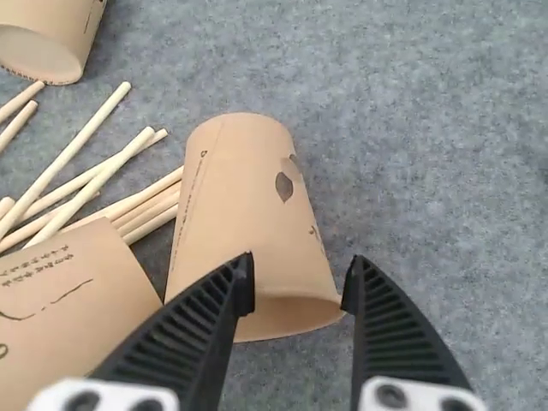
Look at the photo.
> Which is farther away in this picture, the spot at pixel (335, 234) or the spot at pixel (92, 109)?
the spot at pixel (92, 109)
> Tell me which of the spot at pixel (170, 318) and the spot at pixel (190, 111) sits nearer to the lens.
the spot at pixel (170, 318)
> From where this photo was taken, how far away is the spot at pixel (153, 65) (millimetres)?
roughly 243 millimeters
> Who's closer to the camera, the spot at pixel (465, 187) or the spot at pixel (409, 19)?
the spot at pixel (465, 187)
